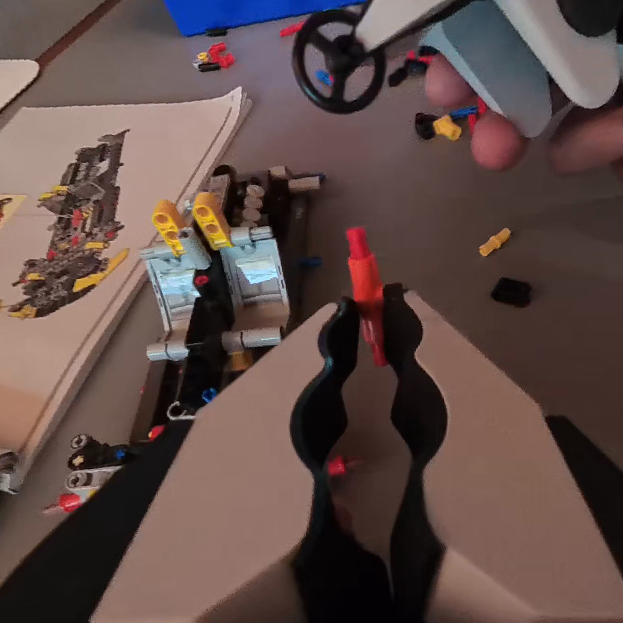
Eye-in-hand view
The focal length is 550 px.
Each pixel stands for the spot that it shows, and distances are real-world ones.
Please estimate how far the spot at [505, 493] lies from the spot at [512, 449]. 0.010 m.
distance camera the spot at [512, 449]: 0.084 m.
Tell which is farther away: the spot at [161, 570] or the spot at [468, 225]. The spot at [468, 225].
